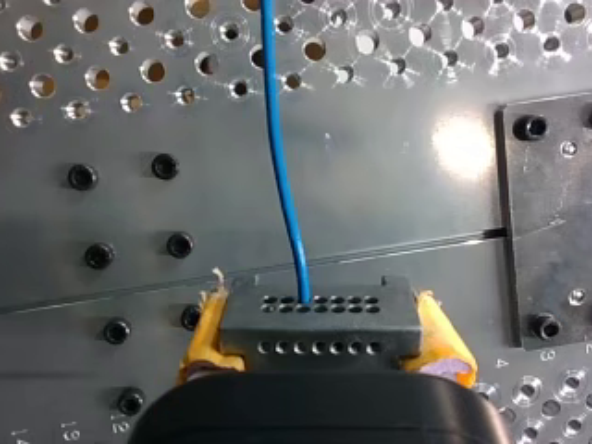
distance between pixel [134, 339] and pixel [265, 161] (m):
0.09
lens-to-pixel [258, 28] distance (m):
0.21
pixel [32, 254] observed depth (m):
0.22
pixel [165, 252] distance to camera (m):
0.22
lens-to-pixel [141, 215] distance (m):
0.22
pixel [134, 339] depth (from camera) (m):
0.22
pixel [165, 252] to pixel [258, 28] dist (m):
0.09
